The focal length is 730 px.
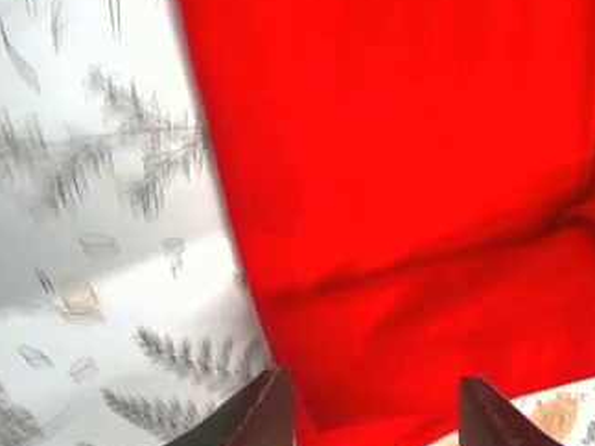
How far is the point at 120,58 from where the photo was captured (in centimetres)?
16.7

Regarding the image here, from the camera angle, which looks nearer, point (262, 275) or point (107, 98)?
point (107, 98)

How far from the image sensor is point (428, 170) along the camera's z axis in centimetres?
20.0

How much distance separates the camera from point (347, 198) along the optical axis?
7.68 inches

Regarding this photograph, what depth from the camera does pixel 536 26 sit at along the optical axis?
0.639 feet

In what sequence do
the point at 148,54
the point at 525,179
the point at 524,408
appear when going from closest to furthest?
the point at 148,54 < the point at 525,179 < the point at 524,408

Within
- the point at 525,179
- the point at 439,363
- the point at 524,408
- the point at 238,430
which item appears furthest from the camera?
the point at 524,408

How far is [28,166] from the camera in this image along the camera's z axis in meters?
0.169

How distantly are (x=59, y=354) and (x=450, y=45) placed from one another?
12.7cm

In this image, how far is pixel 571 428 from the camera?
27.8 centimetres

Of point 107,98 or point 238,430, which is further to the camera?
point 107,98

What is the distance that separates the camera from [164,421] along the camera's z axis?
0.677ft

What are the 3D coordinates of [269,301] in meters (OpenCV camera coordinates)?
(-0.007, 0.022, 0.198)

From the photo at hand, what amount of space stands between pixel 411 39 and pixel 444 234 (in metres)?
0.057

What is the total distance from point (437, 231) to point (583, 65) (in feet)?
0.206

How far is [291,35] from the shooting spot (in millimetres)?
175

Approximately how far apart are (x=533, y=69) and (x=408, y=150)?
4.3 cm

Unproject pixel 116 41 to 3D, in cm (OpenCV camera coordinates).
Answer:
(-3.8, -3.8, 16.5)

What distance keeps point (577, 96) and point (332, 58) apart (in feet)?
0.256

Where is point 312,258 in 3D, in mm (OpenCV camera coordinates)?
(4, 10, 198)

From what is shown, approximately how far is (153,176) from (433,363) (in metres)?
0.086

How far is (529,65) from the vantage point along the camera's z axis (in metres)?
0.198

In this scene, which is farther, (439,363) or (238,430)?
(439,363)
